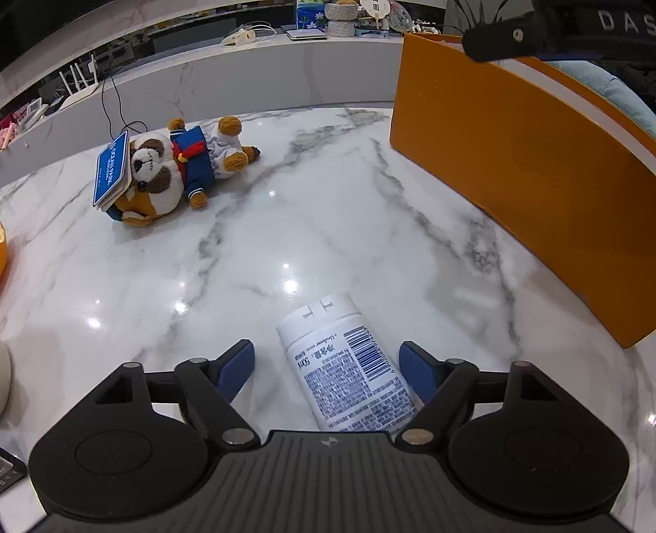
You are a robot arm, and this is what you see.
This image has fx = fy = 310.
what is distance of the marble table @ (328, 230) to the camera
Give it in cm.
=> That's 21.2 centimetres.
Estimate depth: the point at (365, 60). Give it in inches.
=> 41.0 inches from the camera.
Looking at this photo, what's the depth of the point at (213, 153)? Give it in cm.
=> Roughly 20.9 centimetres.
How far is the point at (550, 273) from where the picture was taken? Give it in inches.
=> Roughly 7.6 inches.
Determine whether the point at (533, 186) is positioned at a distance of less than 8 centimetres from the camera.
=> No
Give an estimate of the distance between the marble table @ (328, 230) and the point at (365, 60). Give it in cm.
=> Straight line: 120.6 centimetres.
